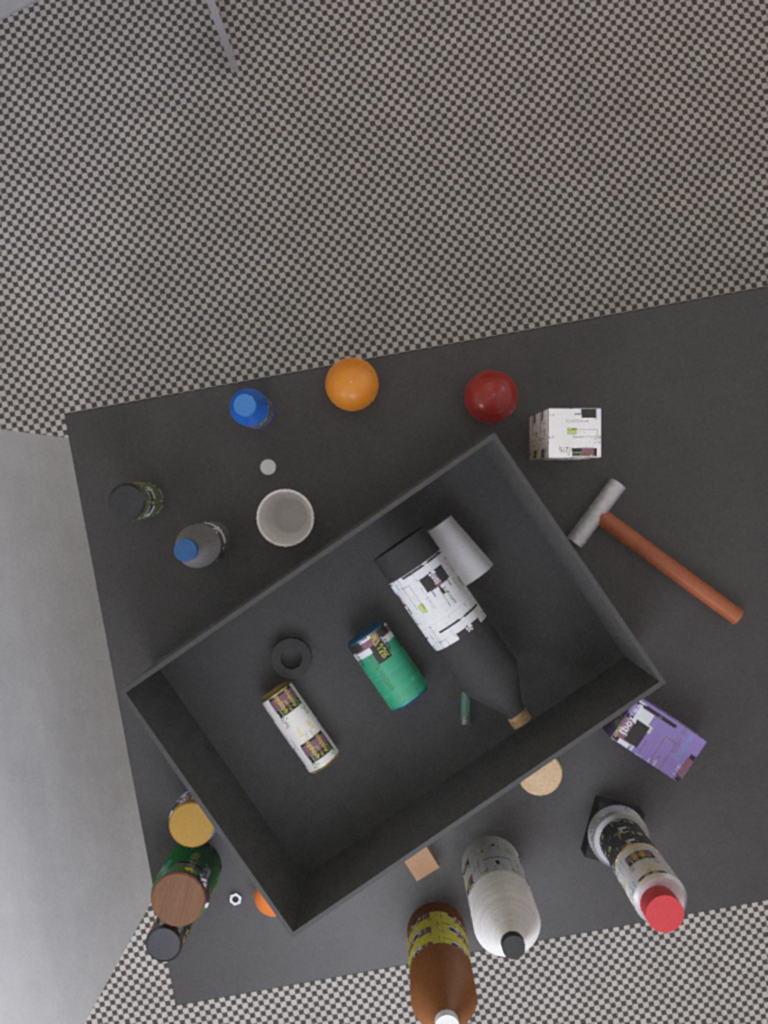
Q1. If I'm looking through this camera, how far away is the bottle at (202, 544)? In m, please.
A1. 1.56

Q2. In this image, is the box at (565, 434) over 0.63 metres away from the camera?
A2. Yes.

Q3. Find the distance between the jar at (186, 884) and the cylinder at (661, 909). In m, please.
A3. 0.65

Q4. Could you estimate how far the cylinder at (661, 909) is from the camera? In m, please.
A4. 1.40

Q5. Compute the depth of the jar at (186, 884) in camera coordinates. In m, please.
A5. 1.61

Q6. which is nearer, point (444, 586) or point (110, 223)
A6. point (444, 586)

